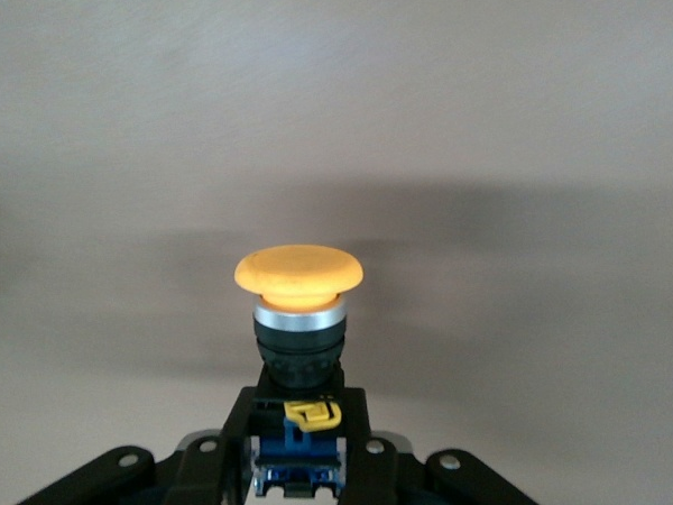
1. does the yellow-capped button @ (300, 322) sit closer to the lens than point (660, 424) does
Yes.
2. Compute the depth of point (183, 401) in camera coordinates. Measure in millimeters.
About 233 millimeters.
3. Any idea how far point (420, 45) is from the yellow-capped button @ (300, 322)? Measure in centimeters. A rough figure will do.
About 13 centimeters.
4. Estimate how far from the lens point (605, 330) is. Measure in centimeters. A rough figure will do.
About 22 centimeters.
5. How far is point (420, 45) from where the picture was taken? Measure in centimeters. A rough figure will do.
About 18 centimeters.
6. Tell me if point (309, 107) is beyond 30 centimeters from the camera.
No.
